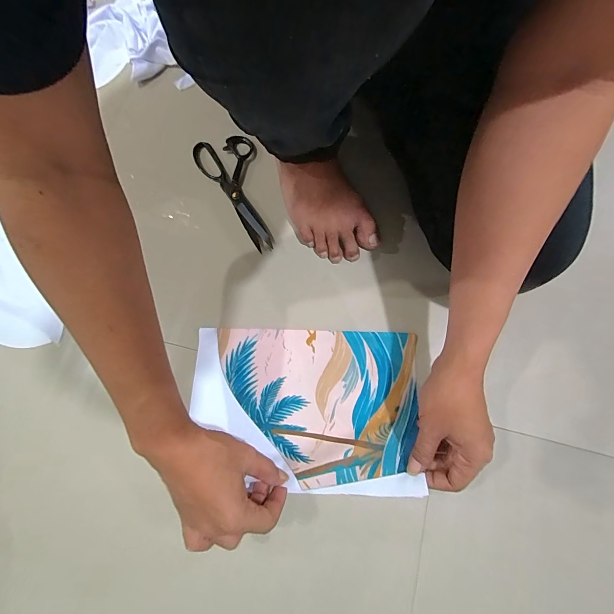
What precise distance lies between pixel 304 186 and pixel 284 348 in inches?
9.07

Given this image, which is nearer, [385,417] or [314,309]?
[385,417]

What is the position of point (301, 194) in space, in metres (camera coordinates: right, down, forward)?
(-0.008, -0.161, 0.462)

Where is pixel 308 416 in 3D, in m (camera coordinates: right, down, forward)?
(0.002, 0.140, 0.411)

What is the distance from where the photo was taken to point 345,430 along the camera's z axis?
0.40 metres

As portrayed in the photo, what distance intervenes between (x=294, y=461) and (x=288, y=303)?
202 mm

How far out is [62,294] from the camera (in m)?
0.26

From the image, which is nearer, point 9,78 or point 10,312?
point 9,78

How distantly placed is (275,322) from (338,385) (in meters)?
0.12

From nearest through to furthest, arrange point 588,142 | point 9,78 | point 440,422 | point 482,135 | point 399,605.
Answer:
point 9,78 < point 588,142 < point 482,135 < point 440,422 < point 399,605

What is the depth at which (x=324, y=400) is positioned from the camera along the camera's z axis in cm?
41.7

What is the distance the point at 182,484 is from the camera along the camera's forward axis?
0.948 feet

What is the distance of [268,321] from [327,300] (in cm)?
8.8

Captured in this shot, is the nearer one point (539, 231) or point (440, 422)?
point (539, 231)

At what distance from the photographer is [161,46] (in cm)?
57.2

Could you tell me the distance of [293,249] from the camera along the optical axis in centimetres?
47.9

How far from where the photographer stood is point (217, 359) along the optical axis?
432 mm

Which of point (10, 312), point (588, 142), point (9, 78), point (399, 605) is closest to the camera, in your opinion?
point (9, 78)

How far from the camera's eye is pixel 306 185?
0.46 meters

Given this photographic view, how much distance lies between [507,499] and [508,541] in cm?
4.6

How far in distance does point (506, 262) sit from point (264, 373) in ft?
0.99

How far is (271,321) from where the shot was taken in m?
0.44

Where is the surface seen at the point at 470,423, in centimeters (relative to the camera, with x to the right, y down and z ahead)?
(15.9, 11.4, 31.4)
